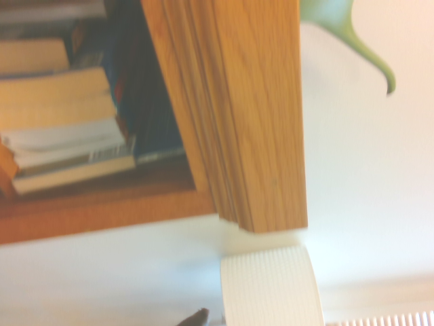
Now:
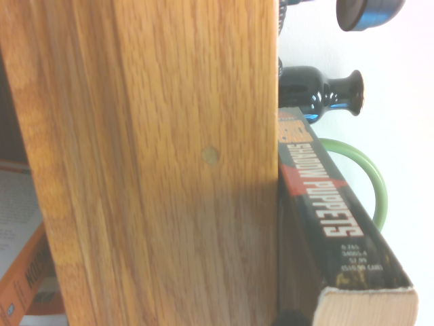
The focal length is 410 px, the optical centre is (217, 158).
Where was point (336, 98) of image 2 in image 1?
out of view
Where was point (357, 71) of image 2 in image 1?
out of view
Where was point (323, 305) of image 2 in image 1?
out of view
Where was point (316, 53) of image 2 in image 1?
out of view
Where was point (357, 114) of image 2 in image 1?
out of view
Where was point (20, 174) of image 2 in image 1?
out of view
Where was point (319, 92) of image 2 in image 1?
out of view
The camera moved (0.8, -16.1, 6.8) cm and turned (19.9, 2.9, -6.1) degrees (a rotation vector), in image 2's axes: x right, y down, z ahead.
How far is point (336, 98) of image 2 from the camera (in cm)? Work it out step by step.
Match in image 1: out of view, so can't triangulate
Depth by eye ≈ 52.6 cm
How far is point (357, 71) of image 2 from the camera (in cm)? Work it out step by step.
Match in image 1: out of view, so can't triangulate
Depth by eye ≈ 52.6 cm
